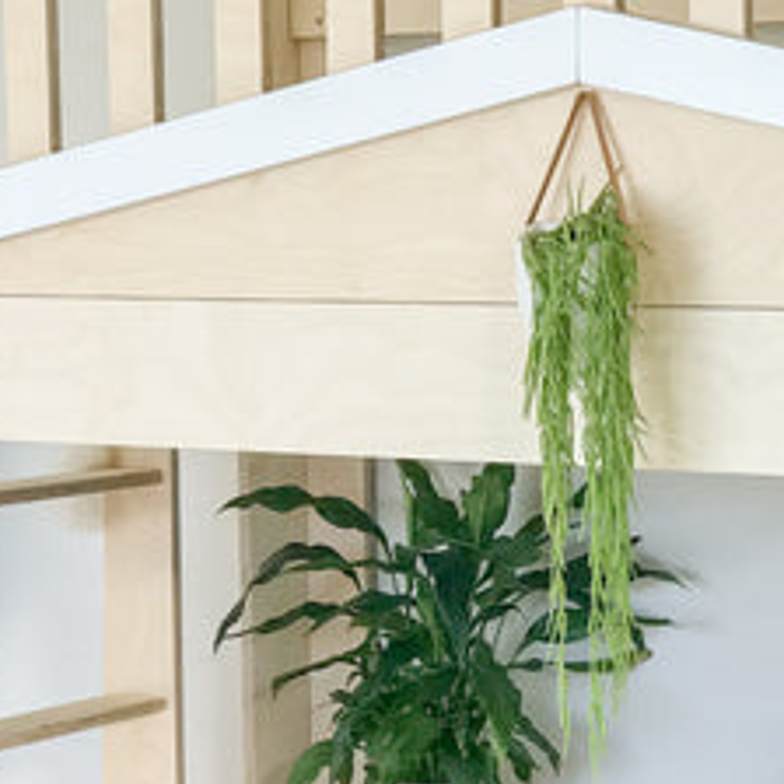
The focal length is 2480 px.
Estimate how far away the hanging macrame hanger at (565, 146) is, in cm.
173.1
